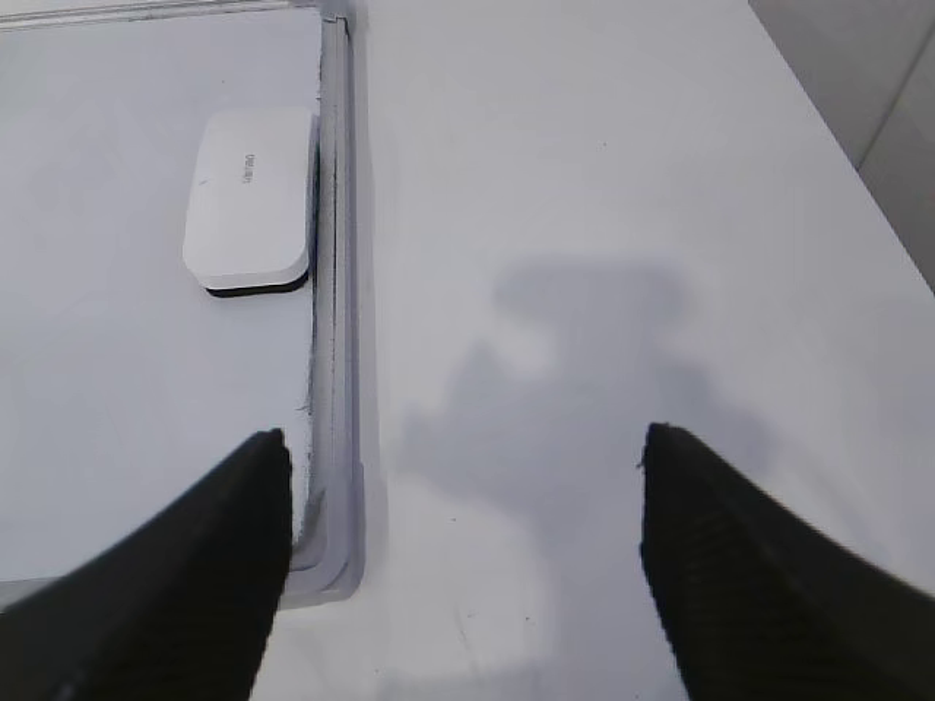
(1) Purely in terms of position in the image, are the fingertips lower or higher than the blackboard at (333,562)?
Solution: higher
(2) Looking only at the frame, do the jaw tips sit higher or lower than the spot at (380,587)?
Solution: higher
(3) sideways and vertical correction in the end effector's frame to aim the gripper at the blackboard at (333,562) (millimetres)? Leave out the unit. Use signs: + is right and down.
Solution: [-50, 134]
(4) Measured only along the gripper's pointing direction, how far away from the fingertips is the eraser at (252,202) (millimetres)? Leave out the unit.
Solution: 272
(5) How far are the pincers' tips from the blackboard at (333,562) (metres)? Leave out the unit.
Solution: 0.190
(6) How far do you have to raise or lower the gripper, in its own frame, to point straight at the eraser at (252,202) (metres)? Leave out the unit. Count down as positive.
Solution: 0.024
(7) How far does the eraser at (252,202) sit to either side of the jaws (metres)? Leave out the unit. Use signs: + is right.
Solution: -0.106
